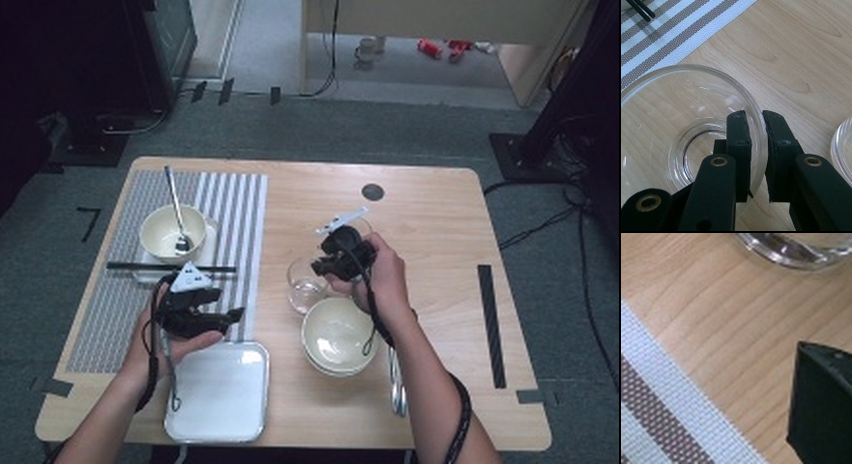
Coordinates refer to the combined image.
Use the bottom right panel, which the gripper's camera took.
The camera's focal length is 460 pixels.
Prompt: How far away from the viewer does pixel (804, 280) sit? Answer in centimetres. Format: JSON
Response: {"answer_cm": 21.1}

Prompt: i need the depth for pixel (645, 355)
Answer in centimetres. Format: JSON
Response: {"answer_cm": 16.8}

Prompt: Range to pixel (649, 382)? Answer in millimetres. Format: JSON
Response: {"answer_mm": 163}

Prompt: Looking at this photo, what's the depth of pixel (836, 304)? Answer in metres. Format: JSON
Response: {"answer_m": 0.210}

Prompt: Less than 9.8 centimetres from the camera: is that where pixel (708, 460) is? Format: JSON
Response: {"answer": false}

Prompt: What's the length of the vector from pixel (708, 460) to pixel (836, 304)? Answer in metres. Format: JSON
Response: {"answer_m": 0.093}

